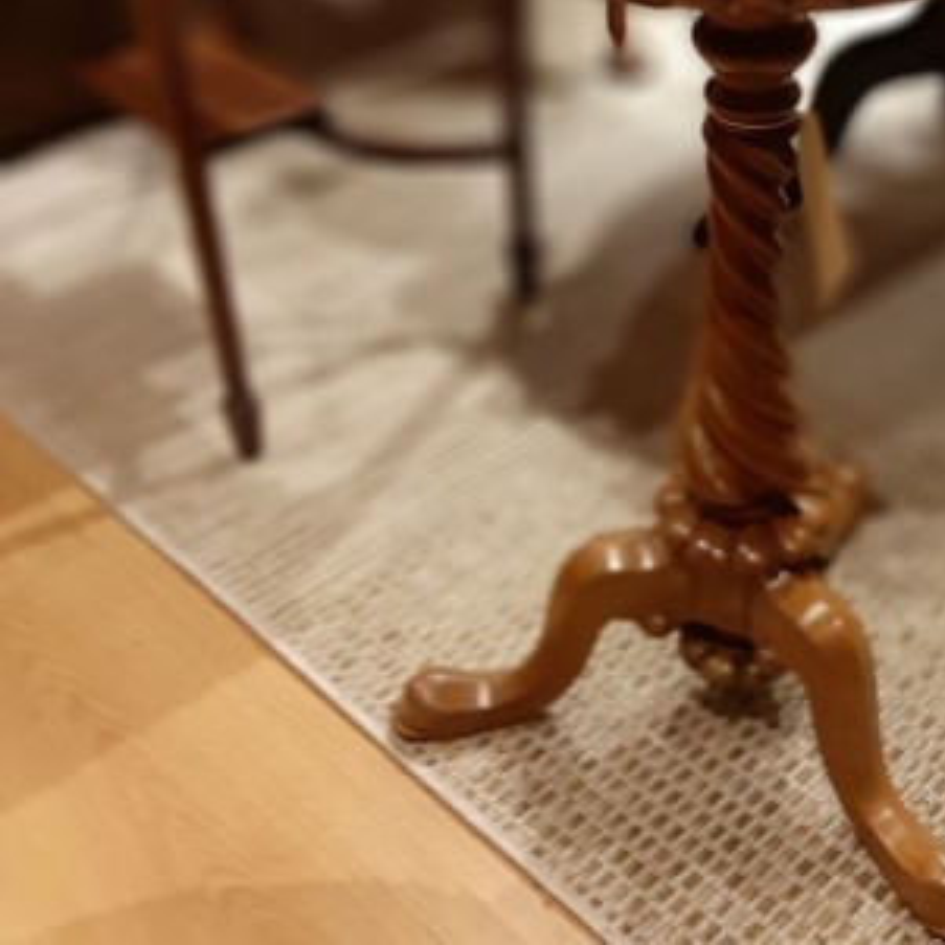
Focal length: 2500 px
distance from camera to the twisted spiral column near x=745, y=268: 1.57m
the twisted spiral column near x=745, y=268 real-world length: 0.31m
